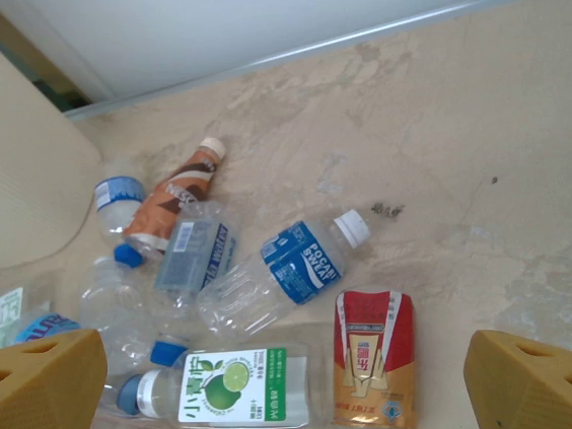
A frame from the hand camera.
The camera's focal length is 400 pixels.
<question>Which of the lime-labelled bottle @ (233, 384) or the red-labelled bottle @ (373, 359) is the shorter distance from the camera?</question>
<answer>the red-labelled bottle</answer>
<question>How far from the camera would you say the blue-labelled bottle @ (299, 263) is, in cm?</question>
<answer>32.9 cm</answer>
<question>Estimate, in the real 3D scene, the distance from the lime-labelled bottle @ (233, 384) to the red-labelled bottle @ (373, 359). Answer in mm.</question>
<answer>116 mm</answer>
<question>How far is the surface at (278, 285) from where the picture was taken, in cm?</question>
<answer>33.3 cm</answer>
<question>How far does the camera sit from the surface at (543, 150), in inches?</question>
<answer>14.2 in</answer>
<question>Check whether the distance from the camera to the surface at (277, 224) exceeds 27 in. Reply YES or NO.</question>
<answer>NO</answer>
